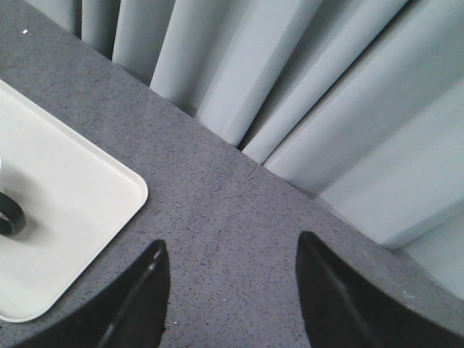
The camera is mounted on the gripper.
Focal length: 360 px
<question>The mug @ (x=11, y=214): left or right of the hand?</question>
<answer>left</answer>
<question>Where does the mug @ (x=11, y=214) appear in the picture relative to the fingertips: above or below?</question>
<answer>above</answer>
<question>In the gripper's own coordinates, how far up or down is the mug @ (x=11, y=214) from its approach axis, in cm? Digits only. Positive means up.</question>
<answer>-10</answer>
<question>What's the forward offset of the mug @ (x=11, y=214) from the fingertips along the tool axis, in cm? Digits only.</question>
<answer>21</answer>
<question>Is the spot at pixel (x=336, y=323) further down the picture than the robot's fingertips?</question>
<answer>yes</answer>
